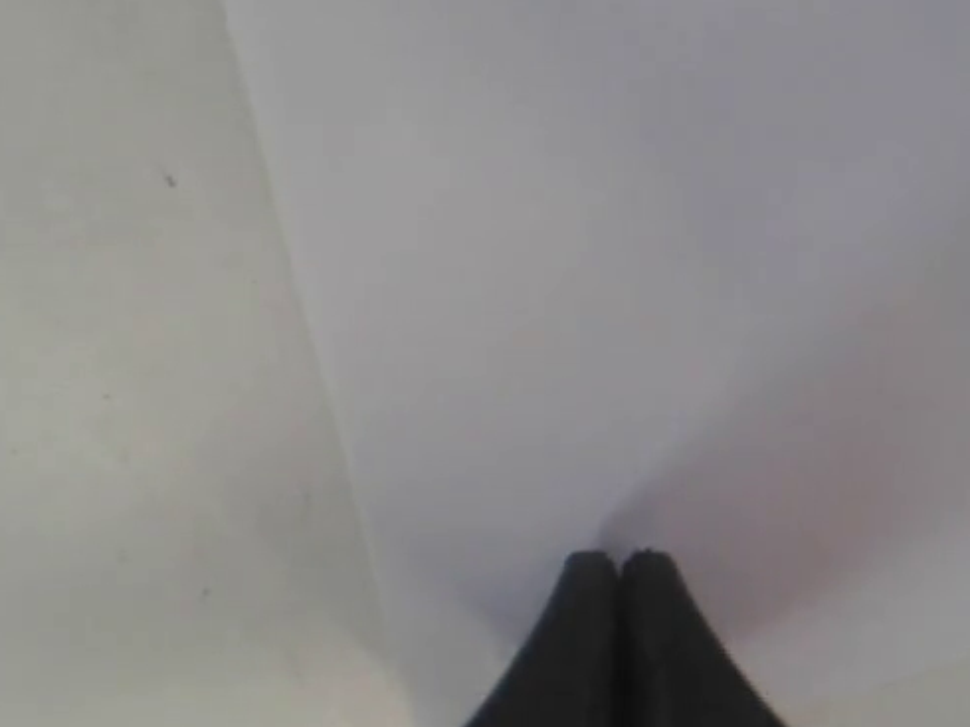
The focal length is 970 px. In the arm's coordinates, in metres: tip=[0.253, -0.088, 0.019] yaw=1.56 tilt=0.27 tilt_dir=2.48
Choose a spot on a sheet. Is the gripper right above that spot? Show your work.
Sheet: pixel (767, 232)
Going straight down, the gripper lands at: (607, 604)
Error right in the image ≈ 0.019 m
Error up in the image ≈ 0.048 m
Image right, in the arm's axes = (cos(yaw), sin(yaw)) = (cos(1.56), sin(1.56)) = (0.011, 1.000)
Image up, in the arm's axes = (-sin(yaw), cos(yaw)) = (-1.000, 0.011)
Move = error right × image right + error up × image up = 0.019 × (0.011, 1.000) + 0.048 × (-1.000, 0.011) = (-0.048, 0.020) m
New position = tip + move = (0.253, -0.088) + (-0.048, 0.020) = (0.205, -0.068) m
Distance to move = √((-0.048)² + 0.020²) = 0.052 m
Lined up (within 0.02 m)? 0.052 ≥ 0.02, so no
